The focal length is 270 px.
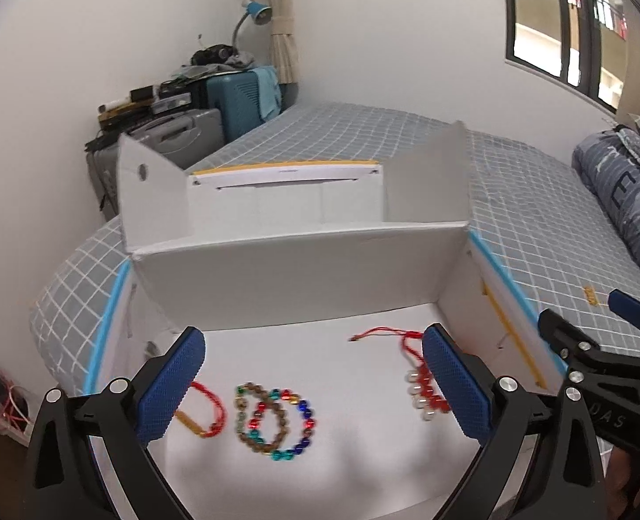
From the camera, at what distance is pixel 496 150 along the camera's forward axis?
0.86 meters

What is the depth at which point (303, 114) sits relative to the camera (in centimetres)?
101.8

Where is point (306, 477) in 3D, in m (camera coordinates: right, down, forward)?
(-0.010, 0.185, 0.176)

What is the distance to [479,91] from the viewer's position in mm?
859

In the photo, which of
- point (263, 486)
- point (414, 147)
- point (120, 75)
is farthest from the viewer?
point (120, 75)

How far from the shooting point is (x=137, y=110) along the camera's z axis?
620 mm

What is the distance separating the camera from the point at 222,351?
0.873 ft

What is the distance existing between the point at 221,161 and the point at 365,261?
59.0 cm

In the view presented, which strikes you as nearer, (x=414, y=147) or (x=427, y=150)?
(x=427, y=150)

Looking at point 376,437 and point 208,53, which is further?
point 208,53

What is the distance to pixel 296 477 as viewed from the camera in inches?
6.88

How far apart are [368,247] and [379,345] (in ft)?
0.37

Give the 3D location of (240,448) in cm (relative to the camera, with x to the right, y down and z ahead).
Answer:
(-7.0, 16.8, 19.0)

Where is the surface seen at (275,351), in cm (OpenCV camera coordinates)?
(-4.6, 9.7, 27.1)

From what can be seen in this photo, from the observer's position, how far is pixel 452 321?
29.2cm

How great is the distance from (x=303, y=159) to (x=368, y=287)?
54.6 cm

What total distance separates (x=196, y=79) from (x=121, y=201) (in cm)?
85.8

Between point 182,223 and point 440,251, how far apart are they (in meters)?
0.35

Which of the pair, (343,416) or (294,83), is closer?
(343,416)

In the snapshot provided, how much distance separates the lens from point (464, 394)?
0.07 meters

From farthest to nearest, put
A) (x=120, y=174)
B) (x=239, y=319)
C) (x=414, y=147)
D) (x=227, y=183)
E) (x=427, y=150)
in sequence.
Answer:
1. (x=227, y=183)
2. (x=414, y=147)
3. (x=427, y=150)
4. (x=239, y=319)
5. (x=120, y=174)

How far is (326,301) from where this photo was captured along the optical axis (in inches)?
11.15

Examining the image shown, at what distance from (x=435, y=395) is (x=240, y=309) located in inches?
8.56
